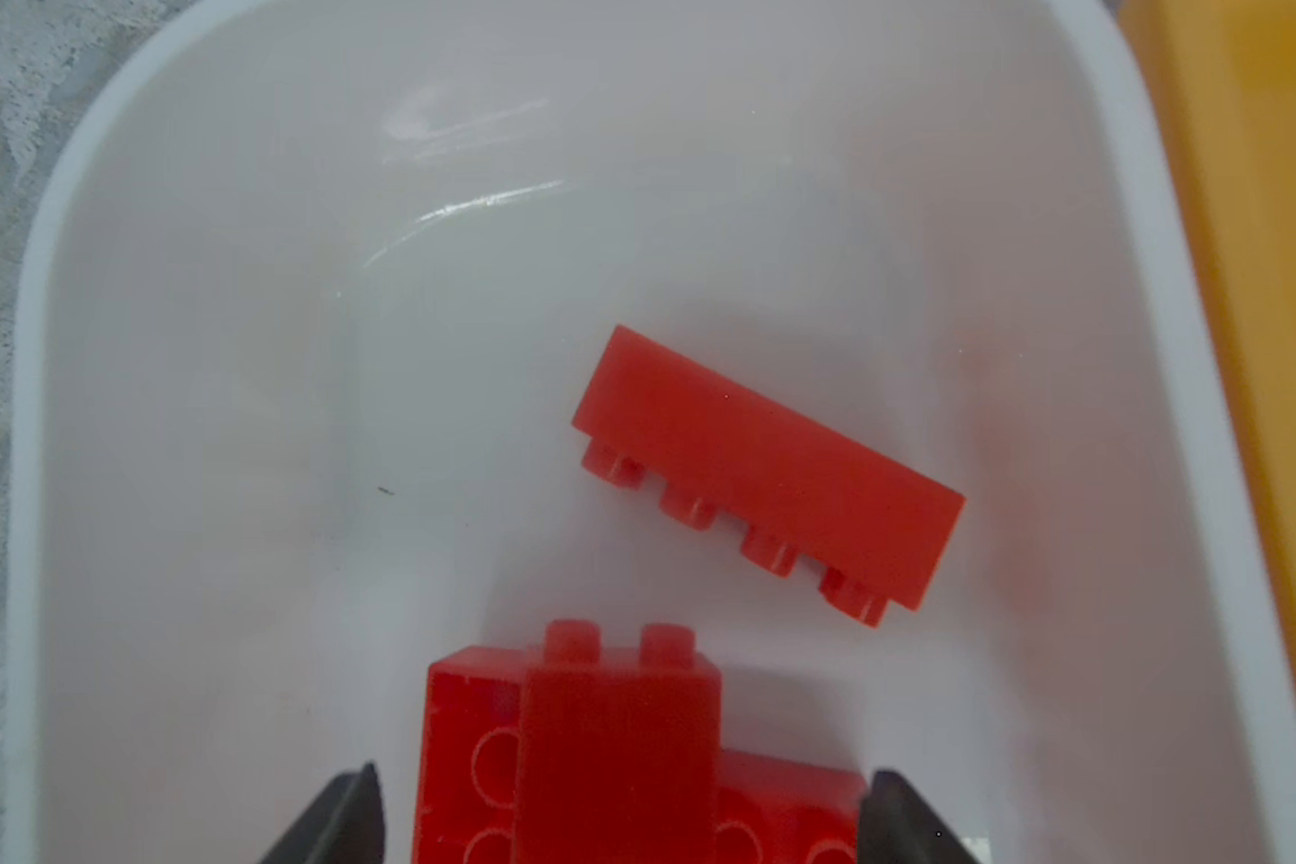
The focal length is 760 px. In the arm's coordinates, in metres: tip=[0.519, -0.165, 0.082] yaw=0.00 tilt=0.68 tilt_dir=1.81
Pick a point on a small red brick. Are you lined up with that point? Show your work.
Small red brick: at (614, 810)
Spot straight below the gripper: (639, 761)
Offset right in the image ≈ -0.004 m
Offset up in the image ≈ -0.006 m
Image right, in the arm's axes = (cos(yaw), sin(yaw)) = (cos(0.00), sin(0.00)) = (1.000, 0.000)
Image up, in the arm's axes = (-sin(yaw), cos(yaw)) = (0.000, 1.000)
Move = offset right × image right + offset up × image up = -0.004 × (1.000, 0.000) + (-0.006) × (0.000, 1.000) = (-0.004, -0.006) m
Goal = tip + move = (0.519, -0.165) + (-0.004, -0.006) = (0.515, -0.171) m
Length of the move = √((-0.004)² + (-0.006)²) = 0.007 m
Lined up (within 0.02 m)? 0.007 < 0.02, so yes
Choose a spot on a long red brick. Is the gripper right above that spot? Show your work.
Long red brick: at (772, 464)
Spot straight below the gripper: (639, 761)
Offset right in the image ≈ 0.022 m
Offset up in the image ≈ 0.043 m
Image right, in the arm's axes = (cos(yaw), sin(yaw)) = (cos(0.00), sin(0.00)) = (1.000, 0.000)
Image up, in the arm's axes = (-sin(yaw), cos(yaw)) = (0.000, 1.000)
Move = offset right × image right + offset up × image up = 0.022 × (1.000, 0.000) + 0.043 × (0.000, 1.000) = (0.022, 0.043) m
Goal = tip + move = (0.519, -0.165) + (0.022, 0.043) = (0.541, -0.122) m
Length of the move = √(0.022² + 0.043²) = 0.048 m
Lined up (within 0.02 m)? 0.048 ≥ 0.02, so no
